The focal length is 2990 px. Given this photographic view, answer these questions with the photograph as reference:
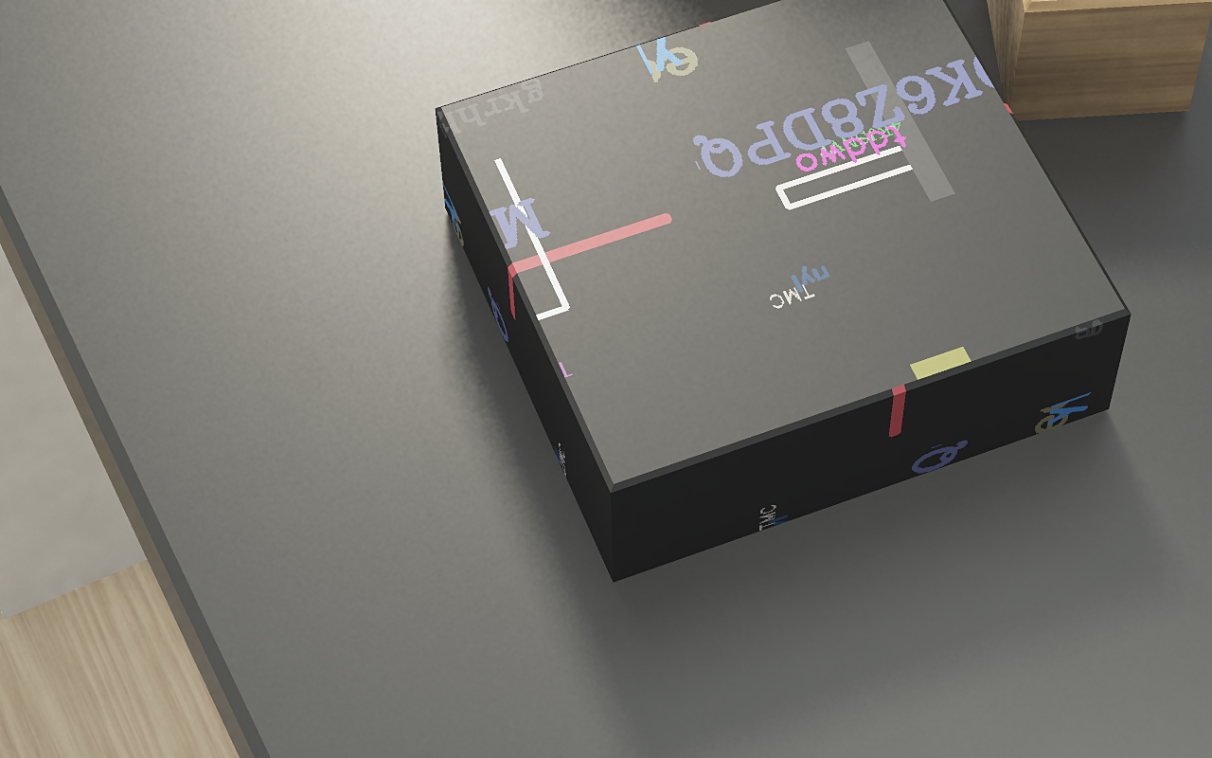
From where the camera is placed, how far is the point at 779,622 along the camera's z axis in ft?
1.493

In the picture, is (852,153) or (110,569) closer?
(852,153)

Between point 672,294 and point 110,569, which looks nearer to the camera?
point 672,294

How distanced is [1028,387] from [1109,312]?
0.017 m

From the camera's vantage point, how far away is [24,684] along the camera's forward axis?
1.392 m

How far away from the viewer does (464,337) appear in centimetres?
48.4

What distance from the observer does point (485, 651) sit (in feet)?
1.487

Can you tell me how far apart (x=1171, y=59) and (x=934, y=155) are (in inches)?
2.08

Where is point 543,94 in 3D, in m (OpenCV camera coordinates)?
(-0.010, -0.045, 0.475)

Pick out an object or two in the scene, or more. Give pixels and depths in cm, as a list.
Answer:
- box (775,268): 45.6 cm

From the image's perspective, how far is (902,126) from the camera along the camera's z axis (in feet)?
1.544

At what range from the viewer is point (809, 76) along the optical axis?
1.563 ft

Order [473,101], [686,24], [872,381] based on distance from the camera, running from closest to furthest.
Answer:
[872,381] → [473,101] → [686,24]

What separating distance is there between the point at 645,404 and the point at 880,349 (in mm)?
36

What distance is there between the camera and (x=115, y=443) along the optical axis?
47.5cm

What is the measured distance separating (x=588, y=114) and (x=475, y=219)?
2.4 centimetres

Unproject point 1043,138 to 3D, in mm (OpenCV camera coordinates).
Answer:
(74, -41, 505)

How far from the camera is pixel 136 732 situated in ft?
4.518
